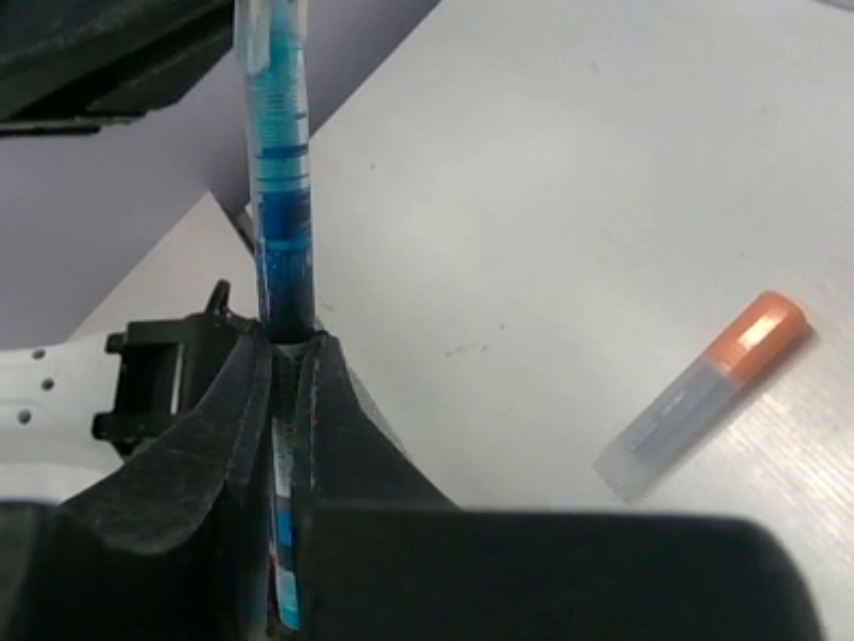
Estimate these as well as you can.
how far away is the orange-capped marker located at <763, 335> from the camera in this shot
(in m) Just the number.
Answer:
0.378
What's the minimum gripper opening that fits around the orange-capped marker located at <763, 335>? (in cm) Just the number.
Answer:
2.5
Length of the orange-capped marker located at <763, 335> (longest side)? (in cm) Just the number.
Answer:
11.8
